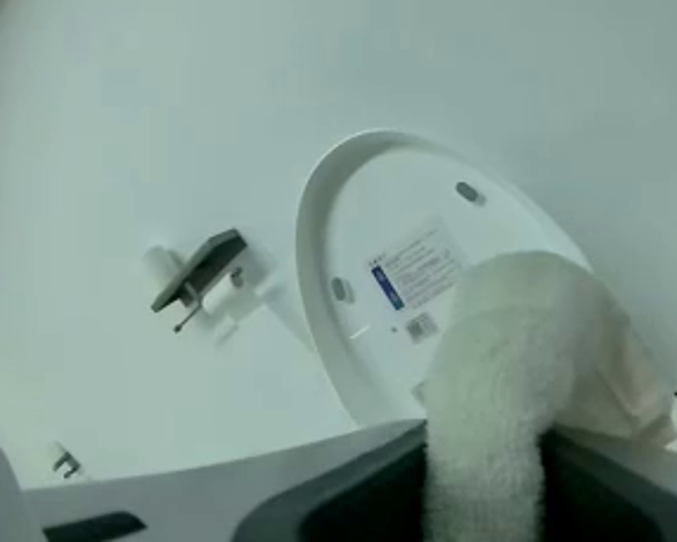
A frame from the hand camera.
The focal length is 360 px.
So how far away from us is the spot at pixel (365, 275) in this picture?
Its depth is about 60.7 cm.
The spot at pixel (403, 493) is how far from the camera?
That's 8.6 cm.
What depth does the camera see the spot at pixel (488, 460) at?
About 8.1 cm from the camera.
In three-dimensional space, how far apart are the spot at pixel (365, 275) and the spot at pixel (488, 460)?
Roughly 52.8 cm.
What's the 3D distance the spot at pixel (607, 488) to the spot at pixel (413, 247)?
My estimate is 52.5 cm.
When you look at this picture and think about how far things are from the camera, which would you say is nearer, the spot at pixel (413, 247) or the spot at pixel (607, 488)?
The spot at pixel (607, 488) is closer to the camera.
